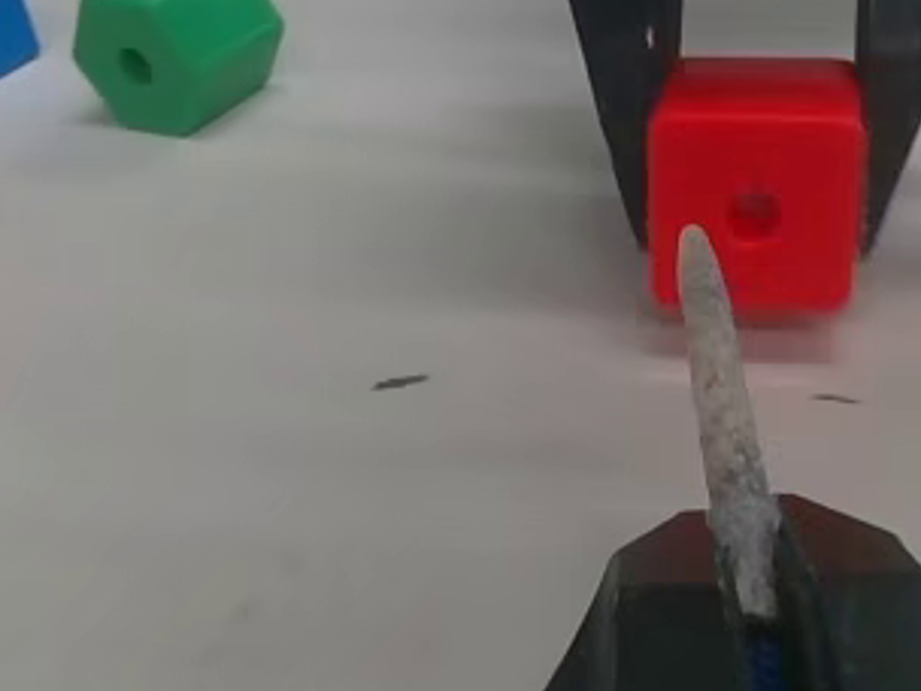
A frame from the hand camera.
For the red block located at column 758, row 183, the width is 3 cm.
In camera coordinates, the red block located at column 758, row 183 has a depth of 16 cm.
